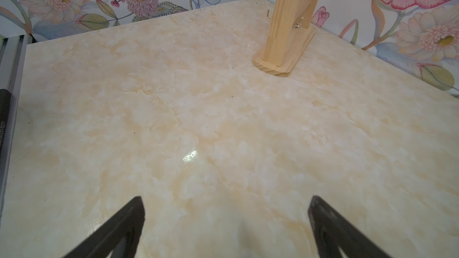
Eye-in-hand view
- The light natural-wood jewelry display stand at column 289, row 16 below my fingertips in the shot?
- No.
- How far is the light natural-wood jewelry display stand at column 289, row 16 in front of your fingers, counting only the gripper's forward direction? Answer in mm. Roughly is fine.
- 272 millimetres.
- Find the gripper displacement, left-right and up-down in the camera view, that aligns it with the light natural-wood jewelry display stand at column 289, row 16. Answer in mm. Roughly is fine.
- Right by 108 millimetres and up by 96 millimetres.
